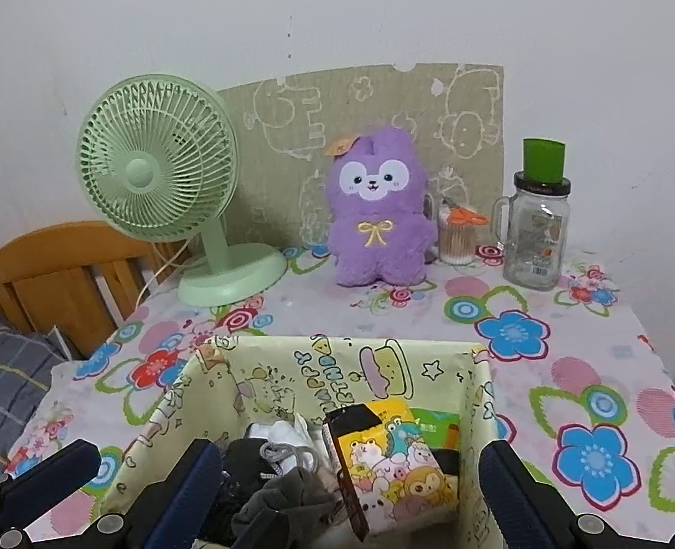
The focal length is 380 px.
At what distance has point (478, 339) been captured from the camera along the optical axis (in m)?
0.375

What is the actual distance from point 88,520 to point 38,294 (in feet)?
2.856

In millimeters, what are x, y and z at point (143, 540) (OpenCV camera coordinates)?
(-42, 53, 58)

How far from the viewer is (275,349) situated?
0.251m

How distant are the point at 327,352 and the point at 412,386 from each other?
6.0 centimetres

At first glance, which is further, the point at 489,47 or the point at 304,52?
the point at 304,52

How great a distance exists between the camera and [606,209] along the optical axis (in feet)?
1.644

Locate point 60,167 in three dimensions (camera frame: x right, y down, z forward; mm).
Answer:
(-598, -264, 656)

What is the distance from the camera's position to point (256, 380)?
268 millimetres

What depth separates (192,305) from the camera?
0.522 metres

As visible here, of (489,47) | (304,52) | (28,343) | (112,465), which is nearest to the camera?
(112,465)

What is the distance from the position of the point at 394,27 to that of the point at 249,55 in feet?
0.712

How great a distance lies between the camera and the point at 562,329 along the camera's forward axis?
36.9 centimetres

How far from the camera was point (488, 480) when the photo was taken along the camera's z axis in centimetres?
9.5

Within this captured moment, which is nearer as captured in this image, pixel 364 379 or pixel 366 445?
pixel 366 445

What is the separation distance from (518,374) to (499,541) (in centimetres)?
23.3

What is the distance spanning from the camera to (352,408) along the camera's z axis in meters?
0.202

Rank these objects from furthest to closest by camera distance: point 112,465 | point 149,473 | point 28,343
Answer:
point 28,343 > point 112,465 > point 149,473

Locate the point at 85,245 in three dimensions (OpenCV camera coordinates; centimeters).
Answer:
(-54.4, -8.6, 70.5)

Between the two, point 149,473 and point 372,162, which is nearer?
point 149,473

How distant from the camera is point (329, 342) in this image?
24.3cm

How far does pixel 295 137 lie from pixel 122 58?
371 millimetres

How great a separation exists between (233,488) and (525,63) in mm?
600
